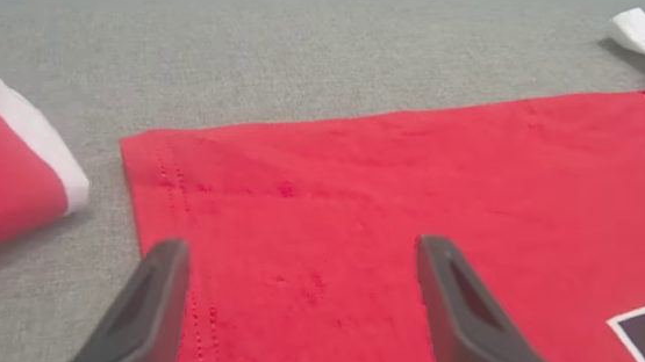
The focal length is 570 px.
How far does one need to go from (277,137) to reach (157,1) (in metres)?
0.162

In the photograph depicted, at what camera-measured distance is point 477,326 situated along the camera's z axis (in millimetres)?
79

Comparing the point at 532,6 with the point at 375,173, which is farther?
the point at 532,6

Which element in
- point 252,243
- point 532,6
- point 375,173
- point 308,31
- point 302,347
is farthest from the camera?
point 532,6

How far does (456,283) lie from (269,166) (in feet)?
0.428

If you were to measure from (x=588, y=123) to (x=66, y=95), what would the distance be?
0.229 meters

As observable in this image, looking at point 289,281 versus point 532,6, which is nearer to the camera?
point 289,281

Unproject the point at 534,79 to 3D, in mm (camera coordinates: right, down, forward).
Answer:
(107, -51, 294)

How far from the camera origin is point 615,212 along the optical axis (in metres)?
0.220

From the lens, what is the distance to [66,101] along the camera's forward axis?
24.4cm

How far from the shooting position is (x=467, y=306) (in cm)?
8.5

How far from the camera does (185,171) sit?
0.206m

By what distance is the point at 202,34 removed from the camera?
0.993 feet

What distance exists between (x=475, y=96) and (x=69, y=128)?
0.181 meters

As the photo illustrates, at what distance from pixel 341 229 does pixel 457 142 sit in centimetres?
6.9

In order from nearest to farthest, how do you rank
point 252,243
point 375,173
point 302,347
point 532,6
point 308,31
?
point 302,347
point 252,243
point 375,173
point 308,31
point 532,6

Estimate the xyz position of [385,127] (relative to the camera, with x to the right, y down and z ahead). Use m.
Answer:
(0.025, -0.021, 0.233)

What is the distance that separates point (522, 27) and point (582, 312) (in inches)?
8.50

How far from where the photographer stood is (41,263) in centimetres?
17.8

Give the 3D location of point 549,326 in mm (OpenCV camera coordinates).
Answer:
(71, 46, 178)

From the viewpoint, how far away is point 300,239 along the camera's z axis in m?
0.194

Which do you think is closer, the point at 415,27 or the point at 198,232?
the point at 198,232

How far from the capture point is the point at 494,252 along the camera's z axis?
0.652 feet
